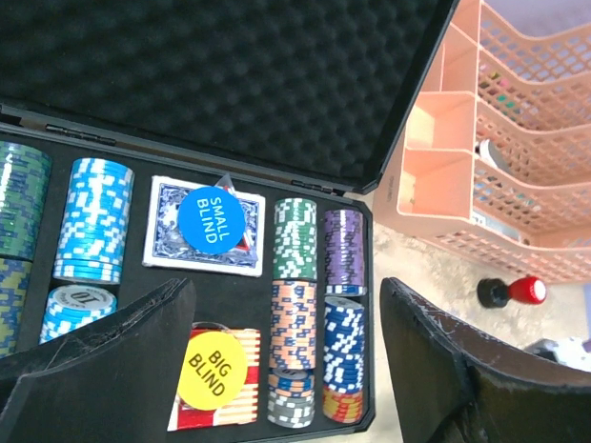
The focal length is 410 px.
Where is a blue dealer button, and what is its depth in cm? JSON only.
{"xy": [210, 211], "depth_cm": 29.4}
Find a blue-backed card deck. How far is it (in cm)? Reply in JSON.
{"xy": [171, 252], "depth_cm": 28.8}
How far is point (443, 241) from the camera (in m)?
0.502
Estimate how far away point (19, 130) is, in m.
0.261
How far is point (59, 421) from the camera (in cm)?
6.7
